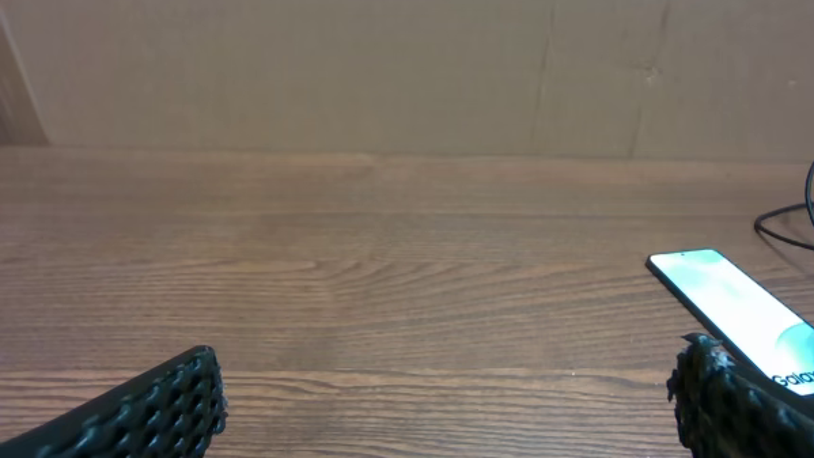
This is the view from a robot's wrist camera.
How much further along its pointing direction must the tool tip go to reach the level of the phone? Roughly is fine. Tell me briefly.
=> 19 centimeters ahead.
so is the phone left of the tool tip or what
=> No
